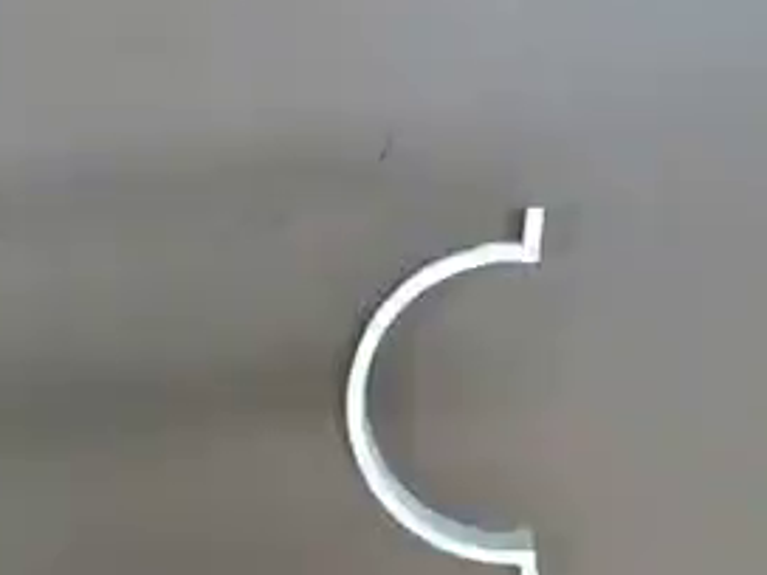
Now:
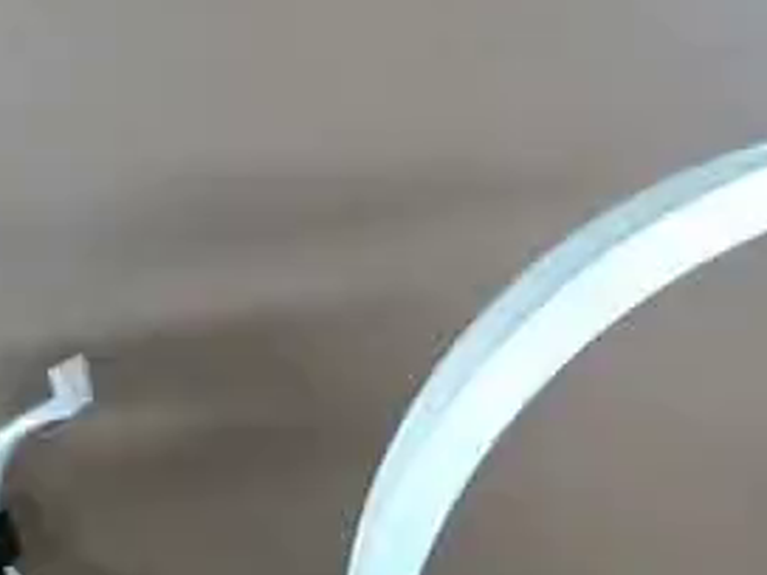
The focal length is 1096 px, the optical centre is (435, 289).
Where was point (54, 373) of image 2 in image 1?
out of view
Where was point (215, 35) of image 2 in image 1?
out of view
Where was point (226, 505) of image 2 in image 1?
out of view
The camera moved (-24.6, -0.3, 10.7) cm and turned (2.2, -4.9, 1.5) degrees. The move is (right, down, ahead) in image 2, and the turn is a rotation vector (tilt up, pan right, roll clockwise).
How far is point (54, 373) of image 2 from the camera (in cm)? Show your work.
Same point in image 1: out of view, so can't triangulate
Estimated depth ~ 44.5 cm
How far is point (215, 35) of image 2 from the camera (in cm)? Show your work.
Same point in image 1: out of view, so can't triangulate
Estimated depth ~ 43.4 cm
